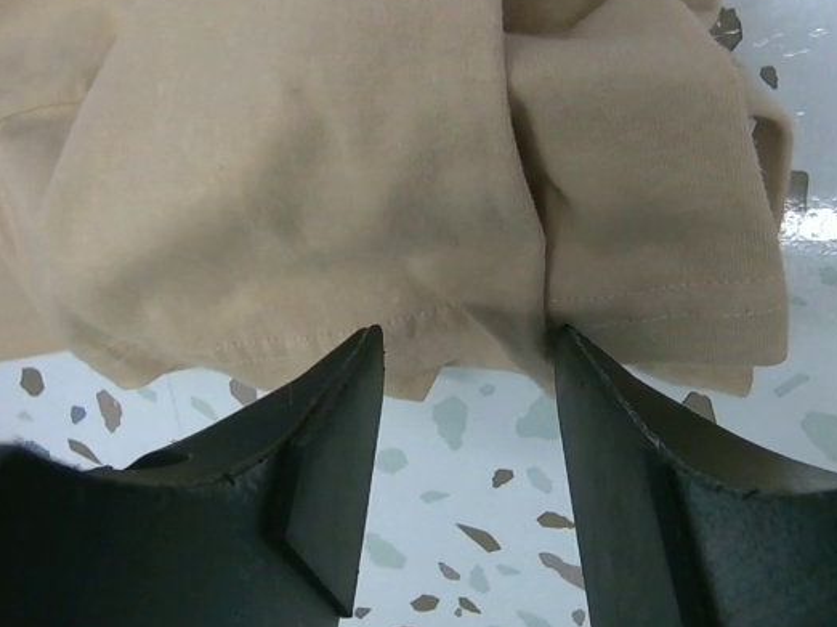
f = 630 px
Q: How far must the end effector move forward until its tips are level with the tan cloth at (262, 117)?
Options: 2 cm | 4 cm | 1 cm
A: 2 cm
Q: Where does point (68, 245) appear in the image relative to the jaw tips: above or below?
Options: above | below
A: above
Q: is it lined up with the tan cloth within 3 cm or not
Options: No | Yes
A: No
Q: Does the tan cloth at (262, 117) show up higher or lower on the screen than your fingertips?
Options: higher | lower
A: higher
